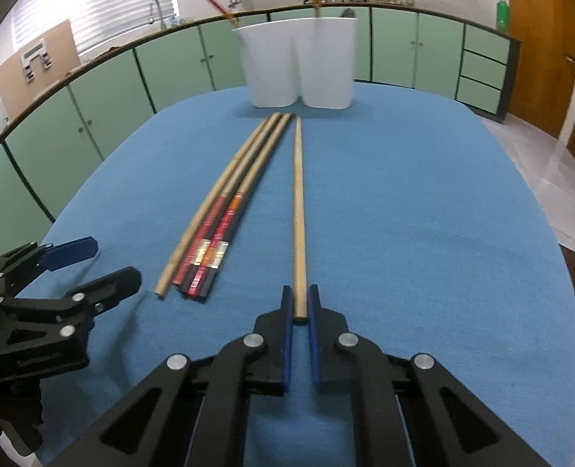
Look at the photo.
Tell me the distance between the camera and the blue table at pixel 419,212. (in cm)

15.6 cm

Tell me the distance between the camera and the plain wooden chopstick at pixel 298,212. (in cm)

16.5 cm

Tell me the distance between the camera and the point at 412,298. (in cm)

11.8 cm

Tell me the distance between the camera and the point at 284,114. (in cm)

27.6 cm

